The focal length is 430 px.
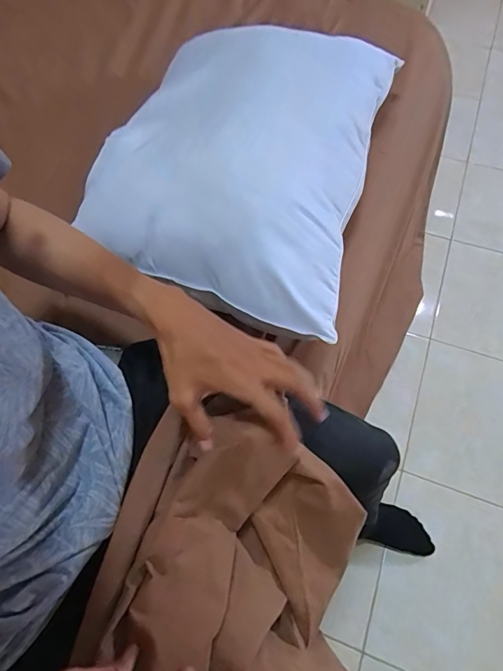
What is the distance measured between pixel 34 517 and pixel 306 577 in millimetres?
350

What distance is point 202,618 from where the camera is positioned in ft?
1.416

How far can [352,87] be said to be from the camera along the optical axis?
0.693 metres

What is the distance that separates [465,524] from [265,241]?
880mm

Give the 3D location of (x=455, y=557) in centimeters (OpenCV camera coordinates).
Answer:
(46.8, 51.1, 98.4)

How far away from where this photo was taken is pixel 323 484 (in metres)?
0.513

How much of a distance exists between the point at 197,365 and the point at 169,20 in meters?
1.136

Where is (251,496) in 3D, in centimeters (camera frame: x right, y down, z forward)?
(0.0, 18.0, 47.9)

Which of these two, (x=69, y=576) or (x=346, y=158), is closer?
(x=69, y=576)

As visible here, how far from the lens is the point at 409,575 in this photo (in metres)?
0.962

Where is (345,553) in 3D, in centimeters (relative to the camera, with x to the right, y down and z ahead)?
(13.3, 30.8, 60.5)

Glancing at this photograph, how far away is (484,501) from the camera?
3.421 feet

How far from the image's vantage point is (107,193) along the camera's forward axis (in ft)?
2.079

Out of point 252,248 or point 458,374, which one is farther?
point 458,374

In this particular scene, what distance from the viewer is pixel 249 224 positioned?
574 mm

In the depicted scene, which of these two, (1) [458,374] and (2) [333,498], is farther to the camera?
(1) [458,374]

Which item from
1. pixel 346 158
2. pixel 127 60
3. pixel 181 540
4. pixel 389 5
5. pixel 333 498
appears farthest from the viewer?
pixel 127 60

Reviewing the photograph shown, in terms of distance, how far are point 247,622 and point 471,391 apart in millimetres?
959

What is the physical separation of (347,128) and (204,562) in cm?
62.6

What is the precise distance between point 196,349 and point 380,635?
86.8 centimetres

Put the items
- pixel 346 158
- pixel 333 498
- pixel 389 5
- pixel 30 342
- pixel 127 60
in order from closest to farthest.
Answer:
pixel 30 342
pixel 333 498
pixel 346 158
pixel 389 5
pixel 127 60

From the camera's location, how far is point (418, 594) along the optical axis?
947mm

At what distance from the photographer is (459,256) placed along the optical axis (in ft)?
4.616
